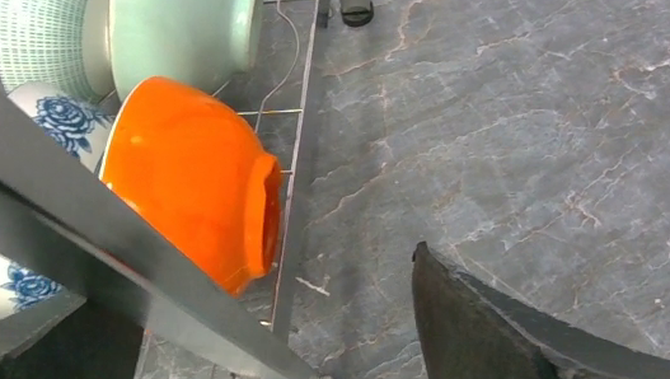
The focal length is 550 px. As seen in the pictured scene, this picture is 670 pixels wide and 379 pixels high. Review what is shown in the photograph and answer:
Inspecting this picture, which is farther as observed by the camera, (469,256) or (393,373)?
(469,256)

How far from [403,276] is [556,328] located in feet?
0.717

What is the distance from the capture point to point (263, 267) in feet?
0.764

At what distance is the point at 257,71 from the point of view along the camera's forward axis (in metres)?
0.390

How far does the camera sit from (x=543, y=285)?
29.7 cm

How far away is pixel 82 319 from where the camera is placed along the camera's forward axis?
0.095 meters

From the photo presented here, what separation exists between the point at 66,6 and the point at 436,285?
25.4 centimetres

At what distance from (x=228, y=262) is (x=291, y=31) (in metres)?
0.237

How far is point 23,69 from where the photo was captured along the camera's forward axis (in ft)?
0.887

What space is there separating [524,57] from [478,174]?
87mm

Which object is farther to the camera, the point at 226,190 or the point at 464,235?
the point at 464,235

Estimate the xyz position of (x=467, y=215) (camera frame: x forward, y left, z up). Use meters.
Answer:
(0.320, -0.074, -0.015)

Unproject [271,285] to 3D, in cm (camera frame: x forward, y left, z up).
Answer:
(31.7, 3.7, -5.6)

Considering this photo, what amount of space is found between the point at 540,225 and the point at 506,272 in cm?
3.3

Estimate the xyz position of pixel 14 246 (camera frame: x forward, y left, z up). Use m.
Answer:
(0.070, 0.043, -0.008)

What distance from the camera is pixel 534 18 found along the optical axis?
0.371 m

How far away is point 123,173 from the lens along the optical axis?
189 millimetres

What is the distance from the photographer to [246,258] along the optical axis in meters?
0.223

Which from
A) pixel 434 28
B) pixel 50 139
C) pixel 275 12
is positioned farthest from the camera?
pixel 275 12

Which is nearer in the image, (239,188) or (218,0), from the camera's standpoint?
(239,188)

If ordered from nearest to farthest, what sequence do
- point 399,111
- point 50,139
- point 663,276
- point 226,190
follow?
point 50,139
point 226,190
point 663,276
point 399,111

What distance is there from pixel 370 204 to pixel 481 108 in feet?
0.300

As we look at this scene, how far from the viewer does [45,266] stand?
7.6cm
